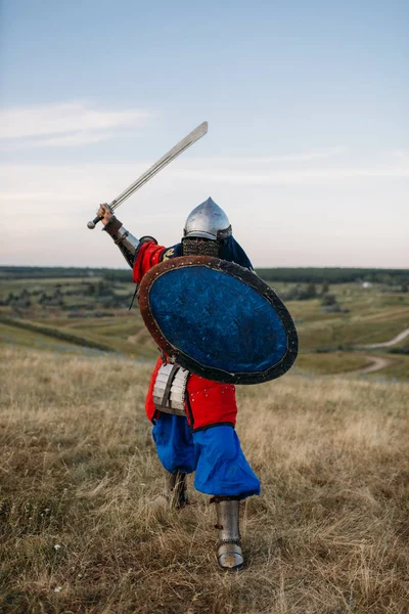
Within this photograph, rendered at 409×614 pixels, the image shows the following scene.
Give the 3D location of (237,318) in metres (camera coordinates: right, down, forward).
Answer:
(0.20, 0.07, 3.39)

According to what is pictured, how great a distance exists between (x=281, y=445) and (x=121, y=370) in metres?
6.26

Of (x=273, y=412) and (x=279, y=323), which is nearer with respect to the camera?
(x=279, y=323)

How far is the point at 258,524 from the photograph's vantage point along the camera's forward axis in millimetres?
4027

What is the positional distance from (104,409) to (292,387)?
4.98 metres

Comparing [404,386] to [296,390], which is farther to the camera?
[404,386]

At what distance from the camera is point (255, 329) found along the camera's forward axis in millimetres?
3389

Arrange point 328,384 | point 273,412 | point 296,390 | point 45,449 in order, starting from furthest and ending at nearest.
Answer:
point 328,384 > point 296,390 > point 273,412 > point 45,449

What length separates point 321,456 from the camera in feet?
18.0

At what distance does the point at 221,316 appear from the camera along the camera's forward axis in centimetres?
342

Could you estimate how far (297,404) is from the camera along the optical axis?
848cm

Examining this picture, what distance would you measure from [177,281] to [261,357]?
692 mm

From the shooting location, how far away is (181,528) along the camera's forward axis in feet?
12.3

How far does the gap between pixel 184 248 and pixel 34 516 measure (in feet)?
6.78

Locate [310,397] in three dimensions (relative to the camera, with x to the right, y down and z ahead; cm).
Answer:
(171, 146, 907)

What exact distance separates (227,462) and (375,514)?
156 centimetres

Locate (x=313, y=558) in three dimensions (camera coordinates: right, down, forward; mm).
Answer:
(673, 1551, 3463)

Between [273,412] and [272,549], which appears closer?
[272,549]

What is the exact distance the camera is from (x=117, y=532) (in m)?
3.63

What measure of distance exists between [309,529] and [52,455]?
7.62 ft

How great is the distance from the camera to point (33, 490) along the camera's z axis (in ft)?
13.7

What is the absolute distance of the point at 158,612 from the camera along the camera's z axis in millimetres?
2918

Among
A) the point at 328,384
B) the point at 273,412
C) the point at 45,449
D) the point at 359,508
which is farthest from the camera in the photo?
the point at 328,384
